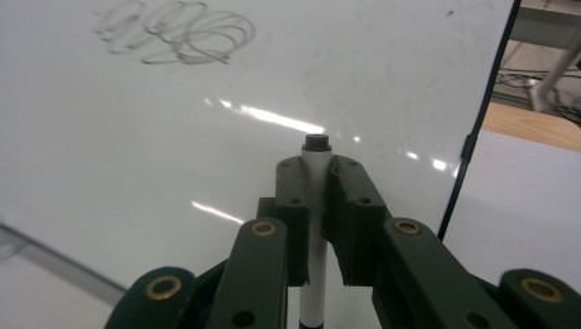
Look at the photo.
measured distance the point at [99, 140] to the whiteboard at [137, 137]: 3.1cm
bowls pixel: not in frame
